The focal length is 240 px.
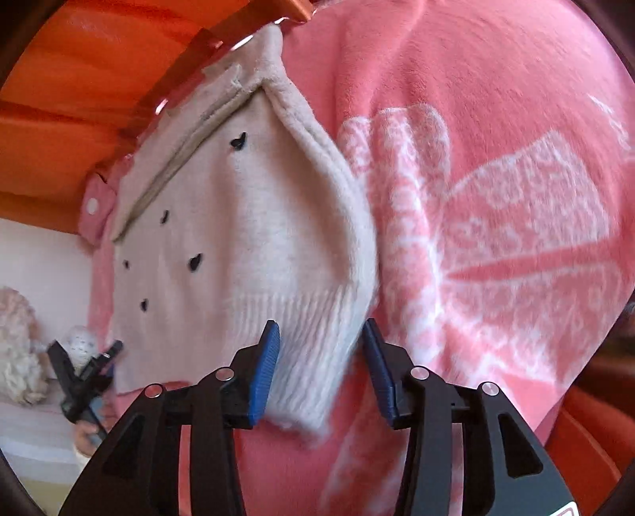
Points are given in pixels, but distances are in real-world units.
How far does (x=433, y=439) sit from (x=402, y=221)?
0.372 feet

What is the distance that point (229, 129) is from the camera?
0.241 m

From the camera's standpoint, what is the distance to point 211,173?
23.9 cm

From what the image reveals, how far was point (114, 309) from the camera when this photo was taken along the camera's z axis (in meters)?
0.373

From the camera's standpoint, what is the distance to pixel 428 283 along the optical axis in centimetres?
12.1

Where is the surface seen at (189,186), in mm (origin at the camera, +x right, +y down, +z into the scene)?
(-163, -99, 265)

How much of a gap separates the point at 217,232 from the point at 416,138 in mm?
186

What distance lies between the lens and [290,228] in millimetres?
168

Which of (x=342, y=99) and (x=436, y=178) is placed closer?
(x=436, y=178)

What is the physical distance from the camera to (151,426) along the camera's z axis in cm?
4.9

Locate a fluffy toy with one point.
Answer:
(20, 341)

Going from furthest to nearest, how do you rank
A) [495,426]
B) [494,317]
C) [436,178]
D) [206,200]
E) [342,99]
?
[206,200] > [342,99] > [436,178] > [494,317] > [495,426]

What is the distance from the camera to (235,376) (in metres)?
0.080

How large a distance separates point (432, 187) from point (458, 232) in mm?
34

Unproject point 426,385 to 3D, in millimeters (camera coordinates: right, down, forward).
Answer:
(36, 41, 71)

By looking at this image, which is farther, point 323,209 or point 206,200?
point 206,200

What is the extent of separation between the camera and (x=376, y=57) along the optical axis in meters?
0.174

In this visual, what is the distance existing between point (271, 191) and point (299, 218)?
38 mm
